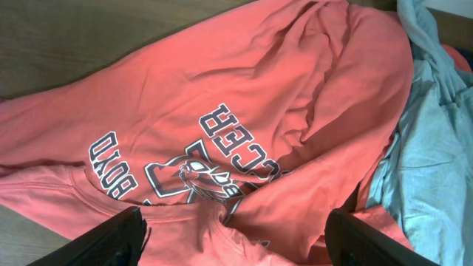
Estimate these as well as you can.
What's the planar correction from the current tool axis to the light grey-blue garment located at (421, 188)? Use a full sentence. Move the gripper 26.2 cm to the right and 13.8 cm down.
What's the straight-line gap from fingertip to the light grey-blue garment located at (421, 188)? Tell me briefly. Looks like 35.8 cm.
